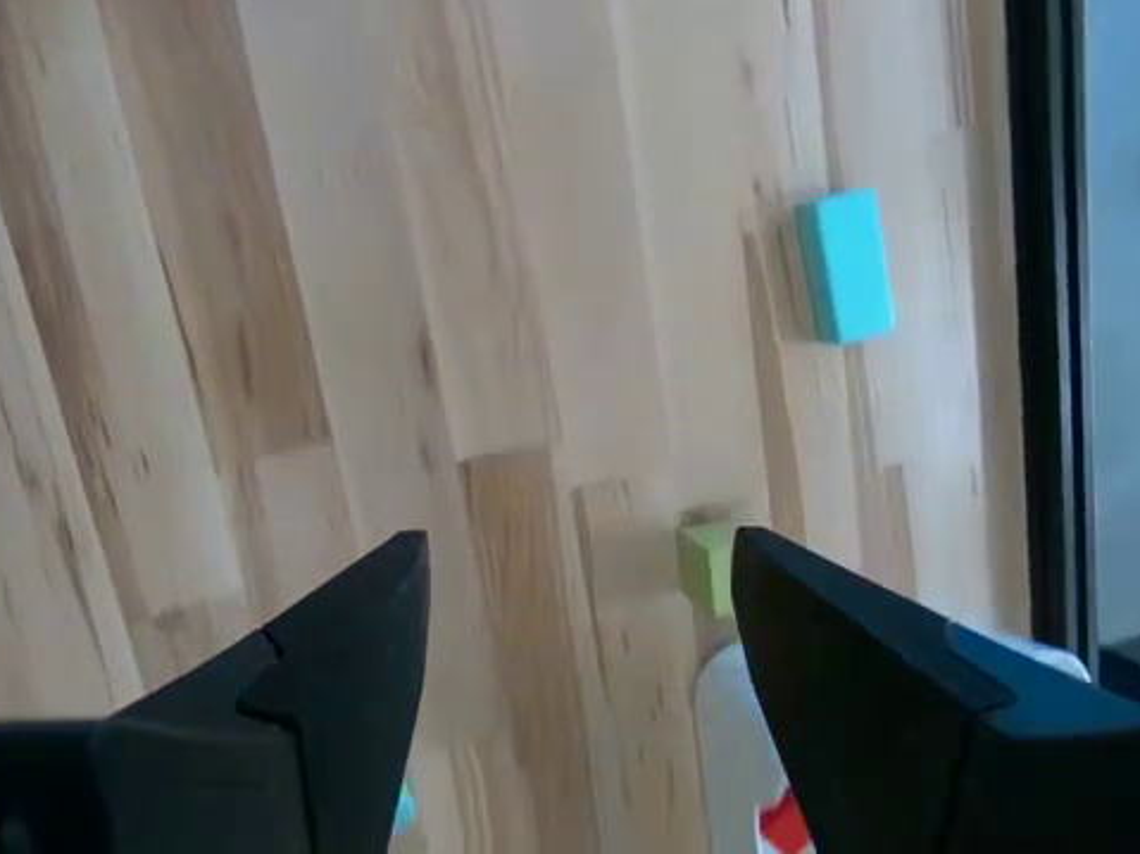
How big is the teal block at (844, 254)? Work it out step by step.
Actual size: about 6.1 cm
Opposite edges: (834, 196), (859, 339)
Size in pixels = sqrt((859 - 834)^2 + (339 - 196)^2) = 145 px
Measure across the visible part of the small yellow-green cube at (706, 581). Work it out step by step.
Actual size: about 3.7 cm
Opposite edges: (706, 524), (706, 612)
Size in pixels = 612 - 524 = 88 px
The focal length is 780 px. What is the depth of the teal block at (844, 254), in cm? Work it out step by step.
Distance from the camera = focal length * actual size / size in pixels = 780 * 6.1 / 145 = 32.8 cm
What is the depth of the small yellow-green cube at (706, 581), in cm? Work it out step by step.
Distance from the camera = focal length * actual size / size in pixels = 780 * 3.7 / 88 = 32.8 cm
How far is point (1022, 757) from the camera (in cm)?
5.3
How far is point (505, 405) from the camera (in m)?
0.315
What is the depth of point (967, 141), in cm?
35.2
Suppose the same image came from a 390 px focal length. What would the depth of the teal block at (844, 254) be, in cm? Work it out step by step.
Distance from the camera = focal length * actual size / size in pixels = 390 * 6.1 / 145 = 16.4 cm
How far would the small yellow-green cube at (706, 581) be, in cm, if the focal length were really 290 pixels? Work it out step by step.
Distance from the camera = focal length * actual size / size in pixels = 290 * 3.7 / 88 = 12.2 cm
